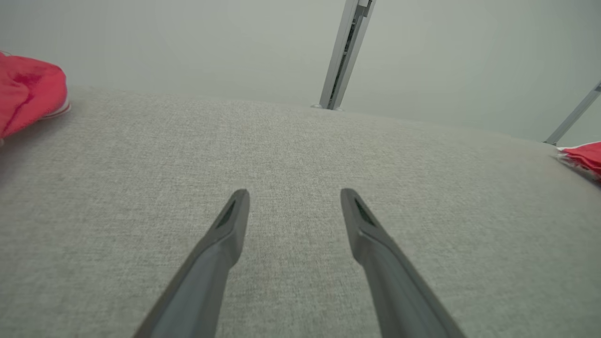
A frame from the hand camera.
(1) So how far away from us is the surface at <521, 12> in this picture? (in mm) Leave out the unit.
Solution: 577
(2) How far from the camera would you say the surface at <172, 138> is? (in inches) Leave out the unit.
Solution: 7.5
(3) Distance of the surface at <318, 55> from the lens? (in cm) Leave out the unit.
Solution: 58.4
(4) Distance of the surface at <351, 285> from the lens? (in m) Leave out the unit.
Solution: 0.117
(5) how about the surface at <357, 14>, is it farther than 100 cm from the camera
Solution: No
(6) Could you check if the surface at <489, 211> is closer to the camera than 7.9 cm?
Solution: No
